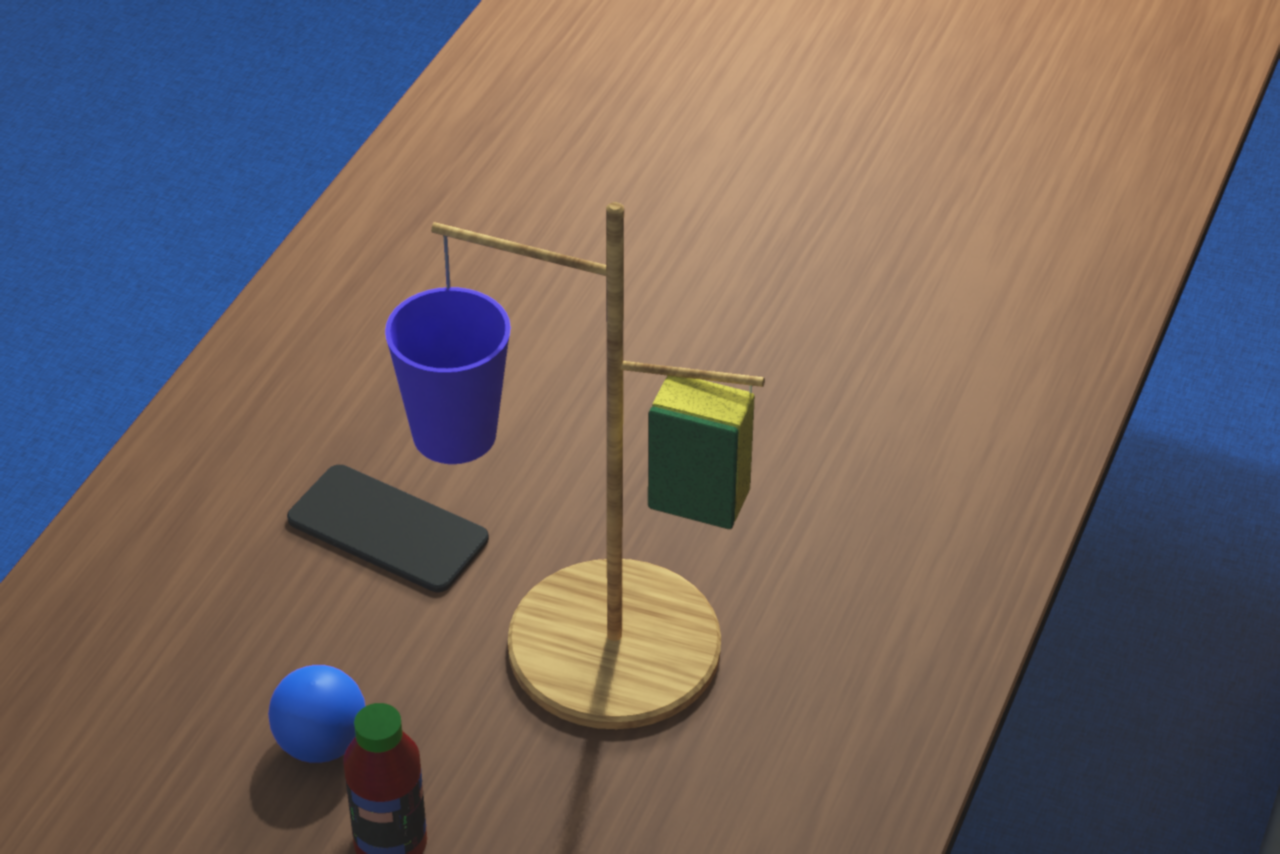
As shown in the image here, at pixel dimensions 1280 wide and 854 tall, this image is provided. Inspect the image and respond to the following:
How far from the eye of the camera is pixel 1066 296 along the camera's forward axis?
2.053 m

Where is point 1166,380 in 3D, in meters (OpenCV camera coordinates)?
(0.718, -0.063, 3.347)

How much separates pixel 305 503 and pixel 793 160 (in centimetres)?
58.0

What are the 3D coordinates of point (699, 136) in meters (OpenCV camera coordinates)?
(0.053, -0.260, 2.202)

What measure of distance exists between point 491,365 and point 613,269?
0.327 feet

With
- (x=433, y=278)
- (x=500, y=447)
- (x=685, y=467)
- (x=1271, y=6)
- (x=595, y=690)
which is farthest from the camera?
(x=1271, y=6)

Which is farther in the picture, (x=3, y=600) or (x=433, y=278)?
(x=433, y=278)

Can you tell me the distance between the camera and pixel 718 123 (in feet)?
7.269

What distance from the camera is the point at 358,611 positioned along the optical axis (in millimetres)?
1801

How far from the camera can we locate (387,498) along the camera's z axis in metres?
1.870

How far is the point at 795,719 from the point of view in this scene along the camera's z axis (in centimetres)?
173.3

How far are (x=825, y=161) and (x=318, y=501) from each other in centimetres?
59.1

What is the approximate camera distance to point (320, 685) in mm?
1666

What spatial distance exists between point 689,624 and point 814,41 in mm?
743

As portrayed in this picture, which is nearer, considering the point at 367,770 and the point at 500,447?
the point at 367,770

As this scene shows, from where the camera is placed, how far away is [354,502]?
186.7 cm

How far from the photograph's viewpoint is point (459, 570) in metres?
1.821
